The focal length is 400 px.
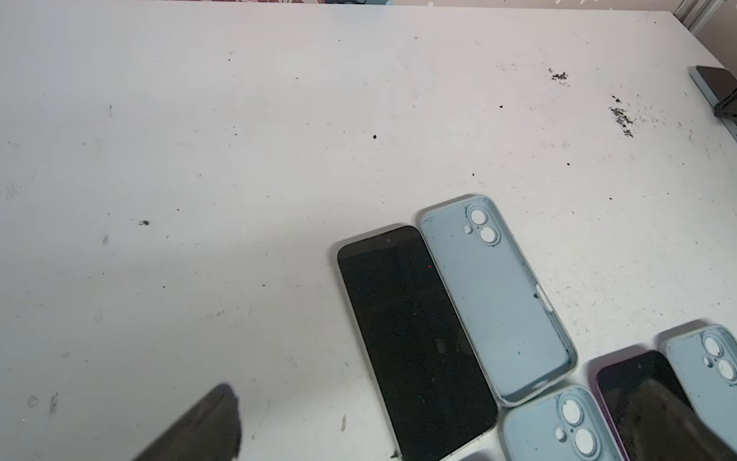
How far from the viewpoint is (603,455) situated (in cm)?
27.4

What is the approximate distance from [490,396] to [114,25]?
45.9 centimetres

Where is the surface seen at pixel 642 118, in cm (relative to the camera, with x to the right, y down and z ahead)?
(34.7, -13.0, 45.2)

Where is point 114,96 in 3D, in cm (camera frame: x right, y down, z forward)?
(-21.4, -11.1, 37.5)

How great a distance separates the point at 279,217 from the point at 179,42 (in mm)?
216

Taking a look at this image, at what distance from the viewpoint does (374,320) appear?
29.7cm

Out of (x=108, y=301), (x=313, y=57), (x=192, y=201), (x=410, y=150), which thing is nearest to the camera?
(x=108, y=301)

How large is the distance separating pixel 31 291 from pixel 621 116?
56.4 centimetres

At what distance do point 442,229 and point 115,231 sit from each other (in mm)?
240

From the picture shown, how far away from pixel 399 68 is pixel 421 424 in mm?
328

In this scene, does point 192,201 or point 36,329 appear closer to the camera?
point 36,329

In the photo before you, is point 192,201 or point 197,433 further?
point 192,201

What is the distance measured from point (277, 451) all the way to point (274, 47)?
34.4cm

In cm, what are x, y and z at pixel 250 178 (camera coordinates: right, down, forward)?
(-9.3, -4.2, 35.0)

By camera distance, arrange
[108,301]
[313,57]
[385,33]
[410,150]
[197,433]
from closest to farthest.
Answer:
[197,433] → [108,301] → [410,150] → [313,57] → [385,33]

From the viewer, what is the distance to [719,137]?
454 mm

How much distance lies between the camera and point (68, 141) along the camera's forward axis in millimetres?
349

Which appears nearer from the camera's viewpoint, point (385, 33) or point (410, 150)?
point (410, 150)

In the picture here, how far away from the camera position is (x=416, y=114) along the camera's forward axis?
0.407m

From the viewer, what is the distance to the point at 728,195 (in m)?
0.405

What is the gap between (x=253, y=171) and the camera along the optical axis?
0.354 metres

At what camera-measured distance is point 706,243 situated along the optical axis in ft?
1.213

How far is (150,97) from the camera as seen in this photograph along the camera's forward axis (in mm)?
378
